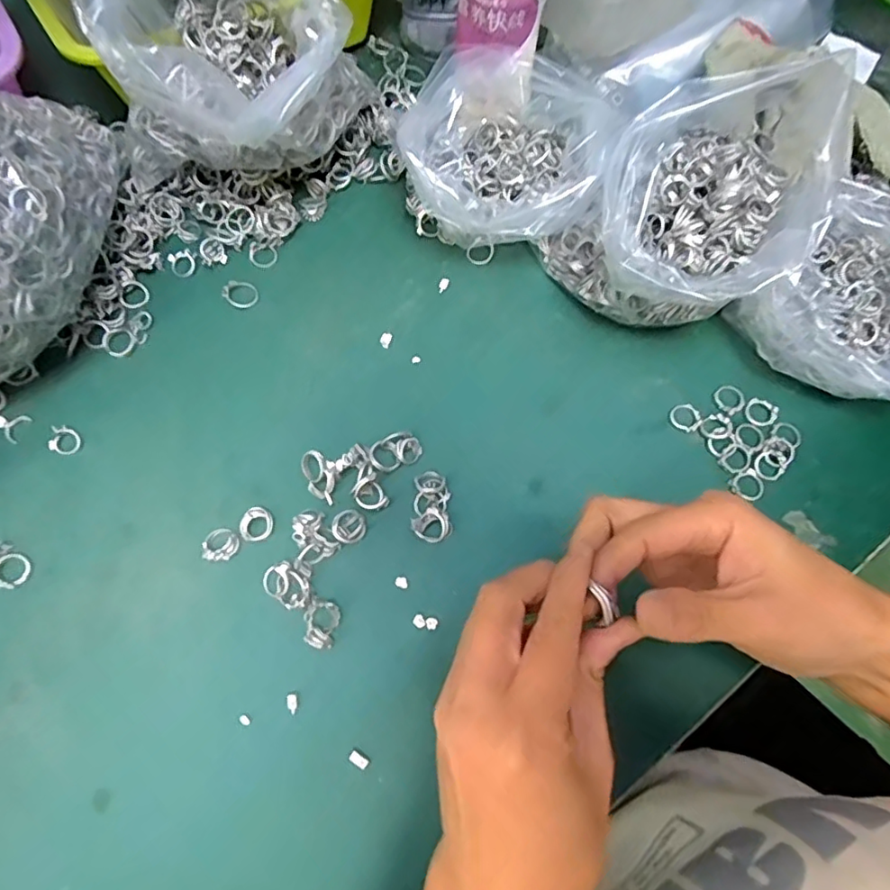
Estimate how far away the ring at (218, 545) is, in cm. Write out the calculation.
Endpoints: (201, 544), (240, 544)
Real size ≈ 2.5 cm
Size in pixels = 240 - 201 = 39 px
Focal length ≈ 580 px
Distance from the camera = focal length × real size / size in pixels = 580 × 2.5 / 39 = 37.2 cm
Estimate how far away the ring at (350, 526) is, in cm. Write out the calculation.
Endpoints: (331, 526), (366, 526)
Real size ≈ 2.3 cm
Size in pixels = 366 - 331 = 35 px
Distance from the camera = focal length × real size / size in pixels = 580 × 2.3 / 35 = 38.1 cm
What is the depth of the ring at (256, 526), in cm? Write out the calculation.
Endpoints: (255, 506), (255, 542)
Real size ≈ 2.3 cm
Size in pixels = 542 - 506 = 36 px
Distance from the camera = focal length × real size / size in pixels = 580 × 2.3 / 36 = 37.1 cm
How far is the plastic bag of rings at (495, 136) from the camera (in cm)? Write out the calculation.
Endpoints: (396, 131), (618, 131)
Real size ≈ 16.4 cm
Size in pixels = 618 - 396 = 222 px
Distance from the camera = focal length × real size / size in pixels = 580 × 16.4 / 222 = 42.8 cm
